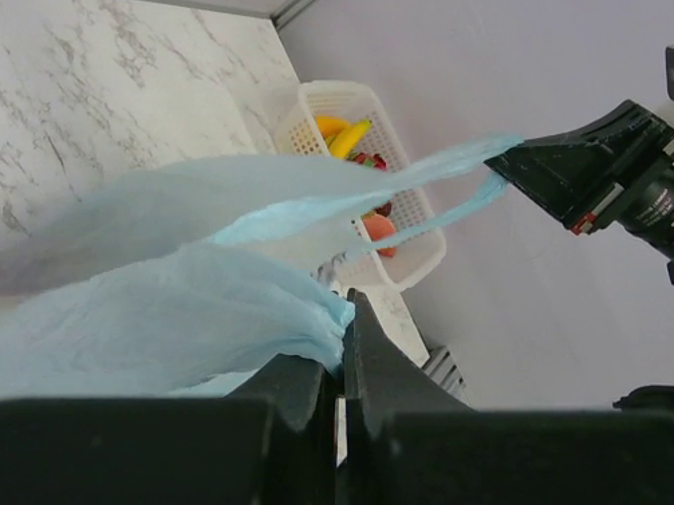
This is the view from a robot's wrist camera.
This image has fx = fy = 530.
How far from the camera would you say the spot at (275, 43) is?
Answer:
From where the picture was taken, the spot at (275, 43) is about 95.5 cm away.
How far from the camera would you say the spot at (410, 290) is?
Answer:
From where the picture was taken, the spot at (410, 290) is about 106.0 cm away.
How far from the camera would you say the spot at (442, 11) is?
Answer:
From where the picture was taken, the spot at (442, 11) is about 87.5 cm away.
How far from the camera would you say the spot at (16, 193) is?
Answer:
From where the picture was taken, the spot at (16, 193) is about 51.4 cm away.
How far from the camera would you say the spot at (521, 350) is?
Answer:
From where the picture was taken, the spot at (521, 350) is about 98.0 cm away.
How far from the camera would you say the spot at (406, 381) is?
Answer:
From where the picture was taken, the spot at (406, 381) is about 8.4 cm away.
